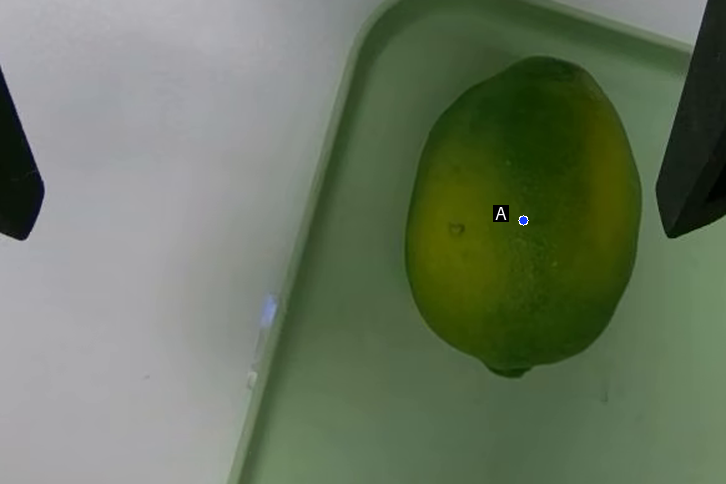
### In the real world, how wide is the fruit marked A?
2.3 inches

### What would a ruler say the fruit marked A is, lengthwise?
3.3 inches

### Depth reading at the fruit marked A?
7.6 inches

